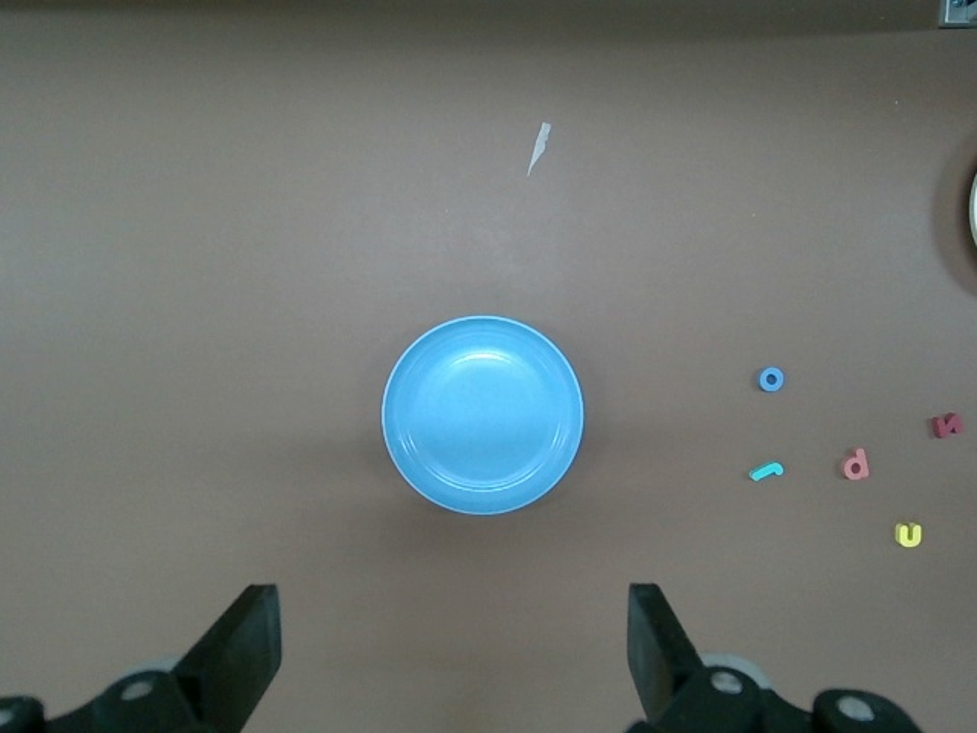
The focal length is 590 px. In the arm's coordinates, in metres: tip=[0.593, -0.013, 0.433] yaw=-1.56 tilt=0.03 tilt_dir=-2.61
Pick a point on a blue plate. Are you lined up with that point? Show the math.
Blue plate: at (483, 400)
Spot straight below the gripper: (476, 385)
Error right in the picture ≈ 0.007 m
Error up in the picture ≈ -0.015 m
Picture right, in the arm's axes = (cos(yaw), sin(yaw)) = (cos(-1.56), sin(-1.56)) = (0.011, -1.000)
Picture up, in the arm's axes = (-sin(yaw), cos(yaw)) = (1.000, 0.011)
Move = error right · picture right + error up · picture up = 0.007 · (0.011, -1.000) + (-0.015) · (1.000, 0.011) = (-0.015, -0.007) m
Target = tip + move = (0.593, -0.013) + (-0.015, -0.007) = (0.578, -0.020) m
Length of the move = √((-0.015)² + (-0.007)²) = 0.017 m
Lined up (within 0.02 m)? 0.017 < 0.02, so yes
